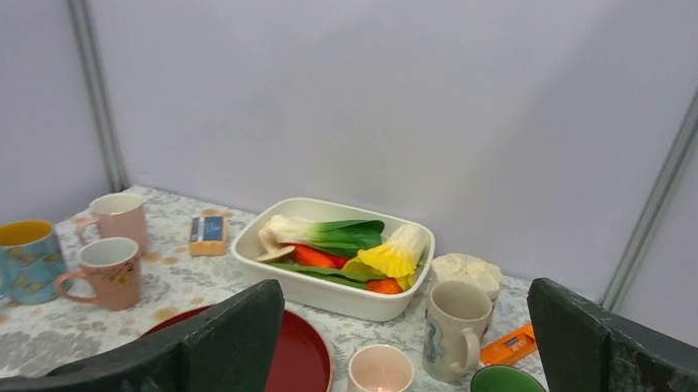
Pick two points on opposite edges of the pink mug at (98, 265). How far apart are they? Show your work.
Physical span ≈ 10.4 cm
Opposite edges: (98, 240), (98, 304)
Span in the image = 304 − 240 = 64 px
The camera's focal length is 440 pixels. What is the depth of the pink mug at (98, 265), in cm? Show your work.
Distance = focal length × physical span ÷ span in the image = 440 × 10.4 ÷ 64 = 71.5 cm
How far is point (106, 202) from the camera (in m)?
0.817
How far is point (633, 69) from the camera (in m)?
0.727
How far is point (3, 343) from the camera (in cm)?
64.3
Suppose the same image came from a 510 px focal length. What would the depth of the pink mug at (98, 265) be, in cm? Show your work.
Distance = focal length × physical span ÷ span in the image = 510 × 10.4 ÷ 64 = 82.9 cm
